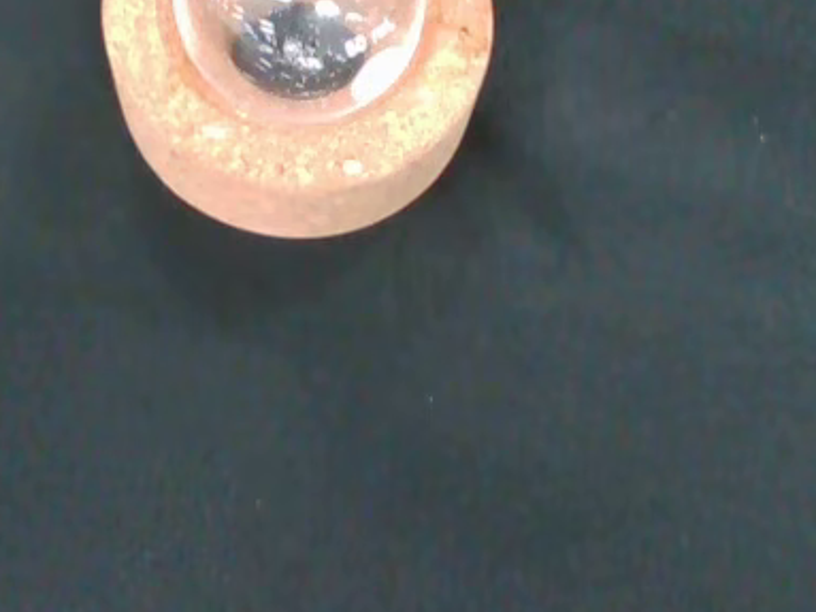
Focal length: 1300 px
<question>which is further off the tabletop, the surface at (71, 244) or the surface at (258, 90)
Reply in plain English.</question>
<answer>Of the surface at (71, 244) and the surface at (258, 90), the surface at (258, 90) is higher.</answer>
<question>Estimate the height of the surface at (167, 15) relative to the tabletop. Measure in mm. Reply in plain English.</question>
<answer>Measured up from the tabletop, the surface at (167, 15) is at 31 mm.</answer>
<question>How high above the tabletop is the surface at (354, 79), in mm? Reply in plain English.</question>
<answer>Relative to the tabletop, the height of the surface at (354, 79) is 32 mm.</answer>
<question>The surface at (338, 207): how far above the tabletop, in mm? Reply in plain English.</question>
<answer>Measured up from the tabletop, the surface at (338, 207) is at 15 mm.</answer>
